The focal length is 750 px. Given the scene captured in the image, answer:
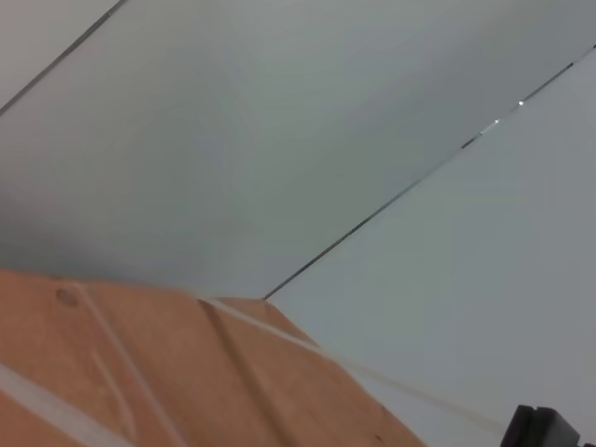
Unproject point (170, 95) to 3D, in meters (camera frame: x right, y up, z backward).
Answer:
(-0.110, 0.110, -0.643)

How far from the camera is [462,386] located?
72.5 cm

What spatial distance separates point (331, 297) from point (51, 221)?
291 mm

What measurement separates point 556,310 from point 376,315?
168mm

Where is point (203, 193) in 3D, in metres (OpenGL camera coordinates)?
(-0.090, 0.028, -0.714)

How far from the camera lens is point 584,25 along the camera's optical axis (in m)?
0.721

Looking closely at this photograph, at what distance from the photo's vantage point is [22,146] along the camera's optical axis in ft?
2.069

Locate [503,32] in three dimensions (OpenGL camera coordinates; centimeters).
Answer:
(18.7, 17.5, -70.1)

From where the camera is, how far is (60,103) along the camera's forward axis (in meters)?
0.617

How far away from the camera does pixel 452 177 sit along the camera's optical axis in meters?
0.763

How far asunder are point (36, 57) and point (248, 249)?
0.945 ft

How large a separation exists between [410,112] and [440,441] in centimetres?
31.1

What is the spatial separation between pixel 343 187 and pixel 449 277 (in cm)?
13.5

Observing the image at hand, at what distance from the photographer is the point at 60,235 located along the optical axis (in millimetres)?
697

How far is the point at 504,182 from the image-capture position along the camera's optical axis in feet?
2.449

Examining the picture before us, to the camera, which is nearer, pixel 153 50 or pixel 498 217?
pixel 153 50

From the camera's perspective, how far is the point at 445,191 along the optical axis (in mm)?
764

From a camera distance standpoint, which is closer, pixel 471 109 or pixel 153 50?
pixel 153 50

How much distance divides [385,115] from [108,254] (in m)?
0.298

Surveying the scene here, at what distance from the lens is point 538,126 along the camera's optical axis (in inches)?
29.27

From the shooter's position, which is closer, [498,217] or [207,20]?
[207,20]
